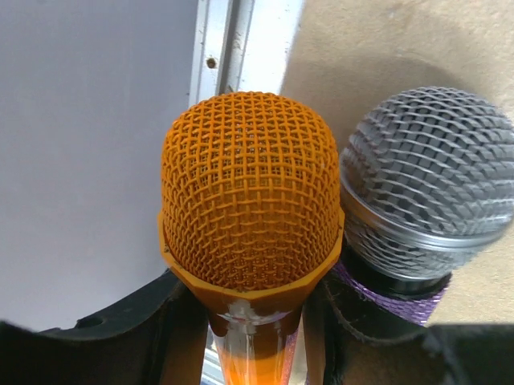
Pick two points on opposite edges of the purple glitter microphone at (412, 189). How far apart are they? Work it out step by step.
Real size ~ 4.6 cm
Edge pixels: (351, 135), (481, 250)
Size in pixels = sqrt((481 - 351)**2 + (250 - 135)**2) = 174 px
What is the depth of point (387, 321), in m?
0.071
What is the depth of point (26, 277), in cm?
14.2
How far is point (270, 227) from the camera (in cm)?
8.1
